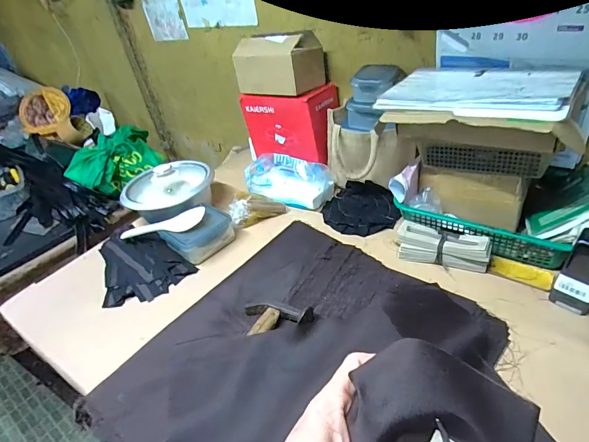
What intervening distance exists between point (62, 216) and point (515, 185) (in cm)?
114.9

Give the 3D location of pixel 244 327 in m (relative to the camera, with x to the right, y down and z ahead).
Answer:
(-0.079, 0.171, 0.574)

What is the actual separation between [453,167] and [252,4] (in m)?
0.713

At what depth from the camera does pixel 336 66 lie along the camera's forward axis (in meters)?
0.911

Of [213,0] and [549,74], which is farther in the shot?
[213,0]

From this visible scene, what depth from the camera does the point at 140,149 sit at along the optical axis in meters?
1.203

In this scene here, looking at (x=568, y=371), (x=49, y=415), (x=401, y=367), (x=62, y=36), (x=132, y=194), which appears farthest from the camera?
(x=62, y=36)

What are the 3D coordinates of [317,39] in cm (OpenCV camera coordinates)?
(6.2, -45.8, 88.6)

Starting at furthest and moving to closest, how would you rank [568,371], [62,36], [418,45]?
[62,36]
[418,45]
[568,371]

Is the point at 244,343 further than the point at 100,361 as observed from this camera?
No

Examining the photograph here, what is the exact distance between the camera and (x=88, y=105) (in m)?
1.532

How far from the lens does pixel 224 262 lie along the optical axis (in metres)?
0.784

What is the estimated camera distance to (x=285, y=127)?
95.0cm

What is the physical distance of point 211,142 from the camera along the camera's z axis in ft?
4.670

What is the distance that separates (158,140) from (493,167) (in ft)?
4.376

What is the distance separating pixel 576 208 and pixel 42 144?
1566 mm

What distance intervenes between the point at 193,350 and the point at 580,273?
1.948 ft

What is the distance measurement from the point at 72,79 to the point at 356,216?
5.659 feet

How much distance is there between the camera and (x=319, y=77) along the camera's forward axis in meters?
0.881

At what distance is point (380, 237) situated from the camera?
0.749 metres

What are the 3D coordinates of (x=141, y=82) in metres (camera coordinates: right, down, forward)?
(-0.588, -0.540, 1.430)

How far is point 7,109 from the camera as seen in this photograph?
5.750ft

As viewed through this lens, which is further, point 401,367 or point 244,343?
point 244,343
